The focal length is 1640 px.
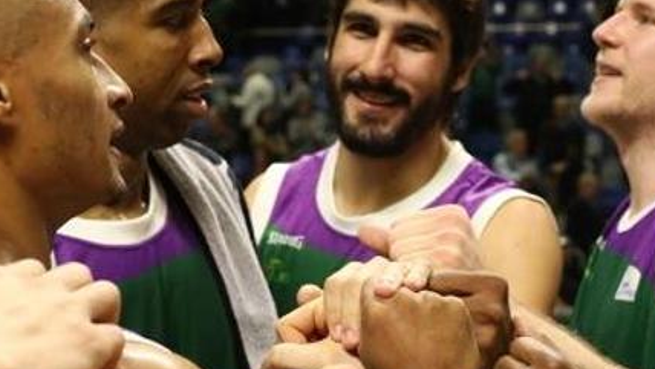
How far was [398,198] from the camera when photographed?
411 cm

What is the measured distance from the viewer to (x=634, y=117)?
391 cm

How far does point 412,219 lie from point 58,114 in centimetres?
58

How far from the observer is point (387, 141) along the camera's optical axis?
408cm

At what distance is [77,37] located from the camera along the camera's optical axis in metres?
2.09

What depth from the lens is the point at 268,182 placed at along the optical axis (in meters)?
4.45

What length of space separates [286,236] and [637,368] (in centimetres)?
105

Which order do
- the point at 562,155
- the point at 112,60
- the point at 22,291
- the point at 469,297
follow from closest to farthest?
the point at 22,291, the point at 469,297, the point at 112,60, the point at 562,155

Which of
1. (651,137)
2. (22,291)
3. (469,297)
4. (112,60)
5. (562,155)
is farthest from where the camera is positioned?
(562,155)

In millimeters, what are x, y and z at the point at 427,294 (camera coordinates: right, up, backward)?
(124, -136, -2020)

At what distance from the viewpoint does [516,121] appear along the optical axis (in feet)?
42.6

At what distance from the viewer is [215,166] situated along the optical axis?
367 cm

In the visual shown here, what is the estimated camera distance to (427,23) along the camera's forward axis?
4.15 m

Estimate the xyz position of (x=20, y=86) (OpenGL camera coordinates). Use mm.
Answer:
(-374, 119, -2028)

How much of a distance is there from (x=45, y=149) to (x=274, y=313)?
1.53m

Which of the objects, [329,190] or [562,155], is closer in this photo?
[329,190]

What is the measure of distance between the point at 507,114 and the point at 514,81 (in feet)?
0.93

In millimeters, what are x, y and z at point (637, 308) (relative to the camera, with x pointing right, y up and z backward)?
(680, -272, -3572)

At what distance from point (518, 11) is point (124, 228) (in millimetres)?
12138

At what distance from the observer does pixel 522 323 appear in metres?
2.46

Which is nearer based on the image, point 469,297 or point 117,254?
point 469,297

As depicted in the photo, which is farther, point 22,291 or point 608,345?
point 608,345

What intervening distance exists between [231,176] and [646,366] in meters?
1.01
